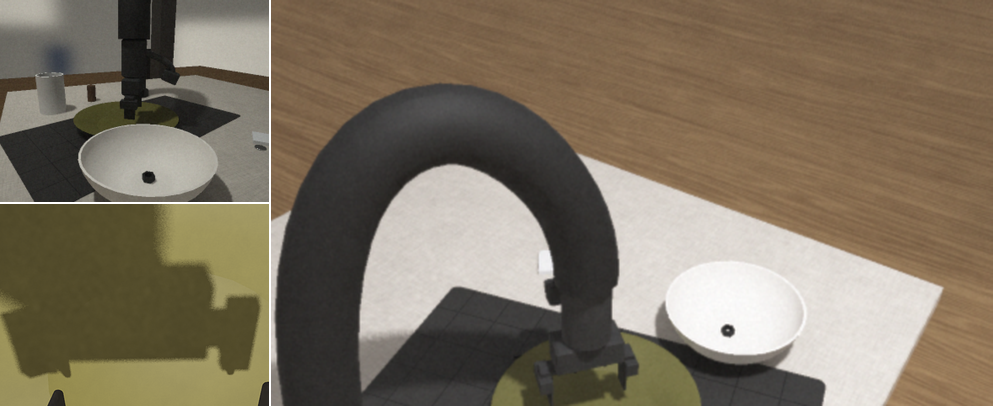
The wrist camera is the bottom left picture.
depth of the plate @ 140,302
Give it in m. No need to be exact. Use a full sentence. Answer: Along the camera's viewing axis, the plate @ 140,302 is 0.10 m out.
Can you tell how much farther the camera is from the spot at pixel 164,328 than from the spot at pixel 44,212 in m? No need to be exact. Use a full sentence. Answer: Relative to the camera, the spot at pixel 164,328 is deeper than the spot at pixel 44,212 by 0.03 m.
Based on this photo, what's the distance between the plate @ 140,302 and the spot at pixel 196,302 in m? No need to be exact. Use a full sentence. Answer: From the plate @ 140,302 to the spot at pixel 196,302 it is 0.03 m.
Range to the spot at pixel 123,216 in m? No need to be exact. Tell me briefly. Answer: The spot at pixel 123,216 sits 0.08 m from the camera.
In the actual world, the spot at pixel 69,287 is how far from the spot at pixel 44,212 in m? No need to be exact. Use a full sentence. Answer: The real-world distance between the spot at pixel 69,287 and the spot at pixel 44,212 is approximately 0.03 m.
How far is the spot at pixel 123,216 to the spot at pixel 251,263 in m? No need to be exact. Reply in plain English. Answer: Straight-line distance, the spot at pixel 123,216 to the spot at pixel 251,263: 0.06 m.
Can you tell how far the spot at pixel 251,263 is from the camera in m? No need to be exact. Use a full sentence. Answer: Looking through the camera, the spot at pixel 251,263 is about 0.09 m away.
